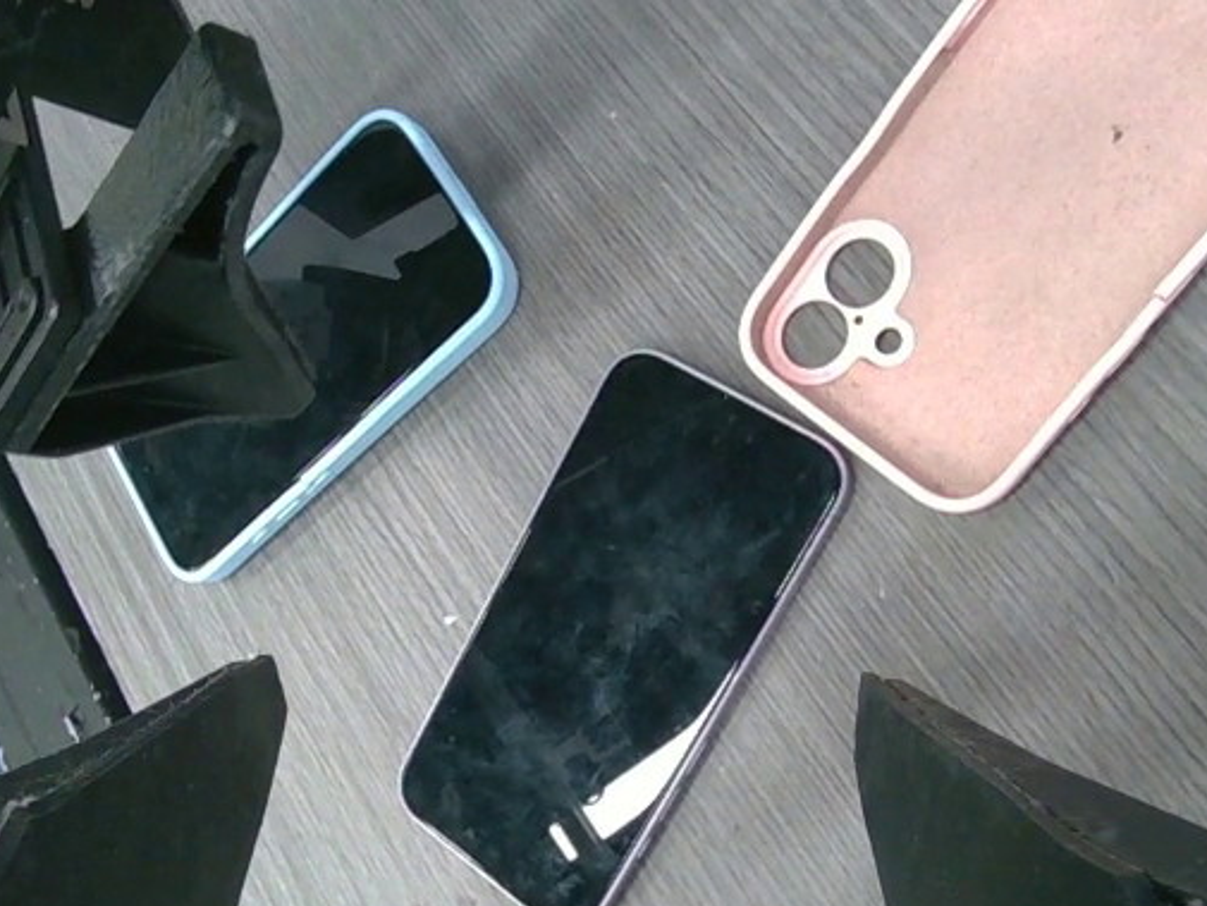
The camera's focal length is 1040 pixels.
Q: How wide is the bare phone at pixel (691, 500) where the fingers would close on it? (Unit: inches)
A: 2.7 inches or so.
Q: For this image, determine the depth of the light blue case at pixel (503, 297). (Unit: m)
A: About 0.284 metres.
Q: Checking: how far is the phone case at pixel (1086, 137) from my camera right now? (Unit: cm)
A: Somewhere near 22.5 centimetres.
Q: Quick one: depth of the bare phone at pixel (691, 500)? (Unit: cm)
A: Depth: 26.2 centimetres.
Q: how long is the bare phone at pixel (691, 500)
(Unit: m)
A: About 0.145 metres.
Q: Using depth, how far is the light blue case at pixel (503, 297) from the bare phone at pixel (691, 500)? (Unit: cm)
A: Roughly 7.9 centimetres in a straight line.
